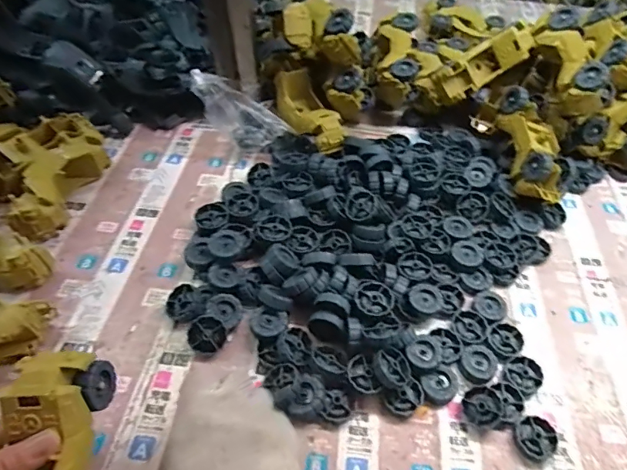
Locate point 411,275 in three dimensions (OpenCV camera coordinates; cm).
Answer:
(11.3, 4.7, 52.7)

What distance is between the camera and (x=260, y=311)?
492 mm

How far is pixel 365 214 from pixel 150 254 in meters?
0.263

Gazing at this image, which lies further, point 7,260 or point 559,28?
point 559,28

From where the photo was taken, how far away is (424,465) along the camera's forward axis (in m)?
0.416

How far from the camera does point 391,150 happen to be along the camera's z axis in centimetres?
66.9

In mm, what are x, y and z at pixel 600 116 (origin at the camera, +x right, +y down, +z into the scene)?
(415, -171, 640)

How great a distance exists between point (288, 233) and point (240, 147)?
0.598 feet

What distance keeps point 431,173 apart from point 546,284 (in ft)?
0.660

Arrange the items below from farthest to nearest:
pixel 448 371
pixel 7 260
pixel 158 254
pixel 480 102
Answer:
1. pixel 480 102
2. pixel 158 254
3. pixel 7 260
4. pixel 448 371

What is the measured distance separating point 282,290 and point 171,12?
0.572m

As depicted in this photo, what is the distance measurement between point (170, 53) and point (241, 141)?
7.64 inches

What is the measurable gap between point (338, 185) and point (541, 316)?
0.984ft

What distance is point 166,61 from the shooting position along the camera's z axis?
2.363 feet

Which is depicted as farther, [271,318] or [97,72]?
[97,72]

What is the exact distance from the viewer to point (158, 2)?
0.799 m

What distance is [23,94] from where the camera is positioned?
70.8cm

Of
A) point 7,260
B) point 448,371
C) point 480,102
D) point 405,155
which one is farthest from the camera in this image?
point 480,102

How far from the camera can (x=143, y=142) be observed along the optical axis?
28.52 inches

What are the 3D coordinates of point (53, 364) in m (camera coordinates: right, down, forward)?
(-0.195, 0.098, 0.366)

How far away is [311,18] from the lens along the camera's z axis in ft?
2.091

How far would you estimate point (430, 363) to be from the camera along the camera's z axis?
1.510 ft

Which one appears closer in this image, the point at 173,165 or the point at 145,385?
the point at 145,385
